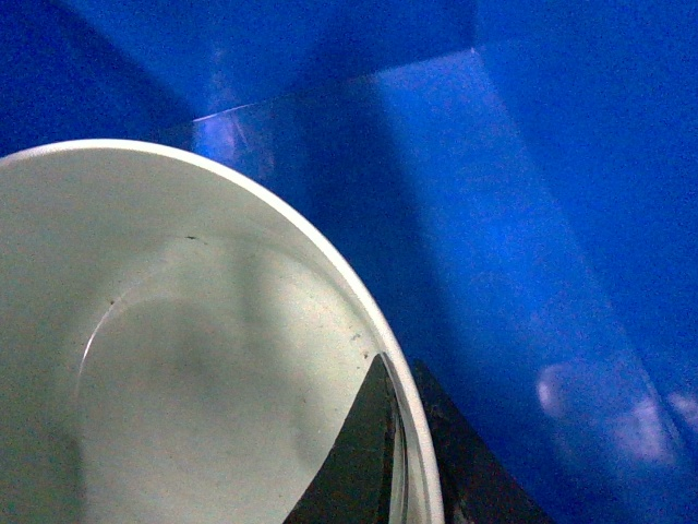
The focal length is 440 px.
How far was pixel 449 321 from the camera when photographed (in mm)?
263

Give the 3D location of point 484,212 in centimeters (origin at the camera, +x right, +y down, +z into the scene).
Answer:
(8.5, -4.0, 29.9)

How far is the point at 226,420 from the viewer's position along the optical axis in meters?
0.114

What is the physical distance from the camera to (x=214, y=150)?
37.6cm

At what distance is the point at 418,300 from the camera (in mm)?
272

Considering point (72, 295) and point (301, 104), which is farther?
point (301, 104)

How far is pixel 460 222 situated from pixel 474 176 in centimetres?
4.3

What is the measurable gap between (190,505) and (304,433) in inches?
1.51

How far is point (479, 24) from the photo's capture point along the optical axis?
359 mm

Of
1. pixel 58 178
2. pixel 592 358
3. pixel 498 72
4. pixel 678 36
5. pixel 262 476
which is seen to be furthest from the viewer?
pixel 498 72

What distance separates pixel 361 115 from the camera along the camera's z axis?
372 mm

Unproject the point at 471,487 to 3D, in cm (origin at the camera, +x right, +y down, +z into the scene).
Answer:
(1.7, 3.3, 6.5)

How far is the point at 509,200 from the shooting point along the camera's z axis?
0.300 meters

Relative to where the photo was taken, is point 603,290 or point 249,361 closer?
point 249,361

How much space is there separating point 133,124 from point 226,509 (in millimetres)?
362

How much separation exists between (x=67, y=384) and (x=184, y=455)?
0.130 feet

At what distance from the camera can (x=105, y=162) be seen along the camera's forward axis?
0.267 ft

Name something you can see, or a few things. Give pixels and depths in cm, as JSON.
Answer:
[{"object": "green bowl", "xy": [185, 371], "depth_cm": 11.9}]
